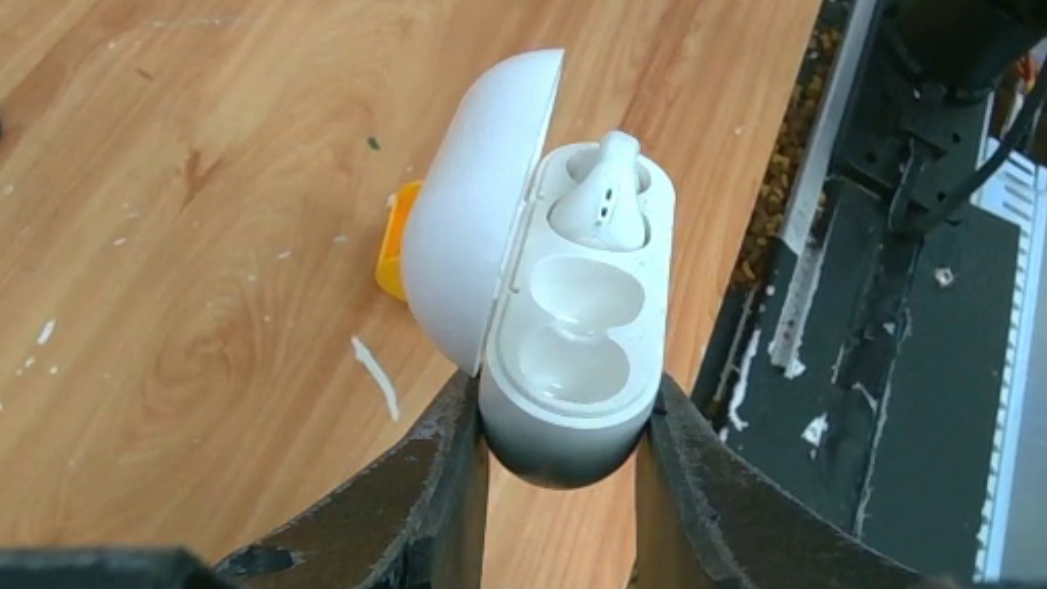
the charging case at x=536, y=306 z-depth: 12.0 centimeters
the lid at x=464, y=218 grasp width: 1.3 centimeters
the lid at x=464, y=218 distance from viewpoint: 11.4 centimeters
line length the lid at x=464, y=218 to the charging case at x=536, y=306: 1.6 centimeters
